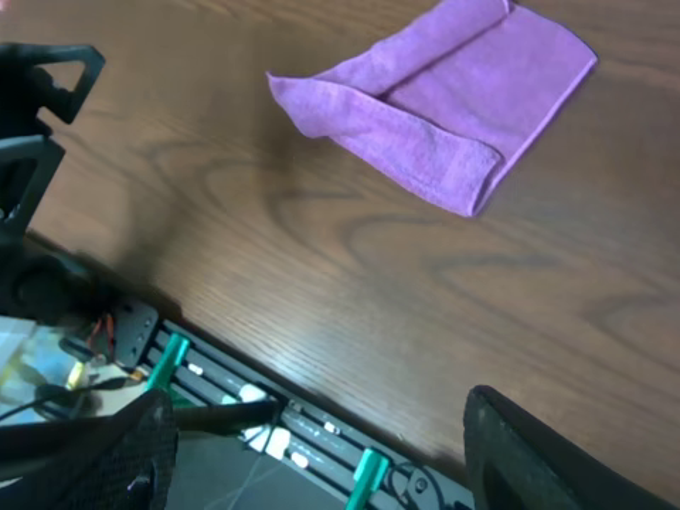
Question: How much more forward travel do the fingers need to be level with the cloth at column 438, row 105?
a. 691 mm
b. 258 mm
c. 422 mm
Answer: c. 422 mm

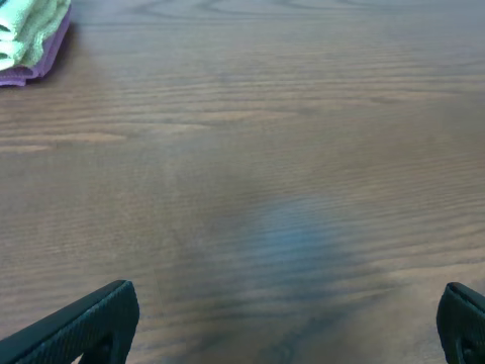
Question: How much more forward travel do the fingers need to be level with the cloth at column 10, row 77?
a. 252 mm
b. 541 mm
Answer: a. 252 mm

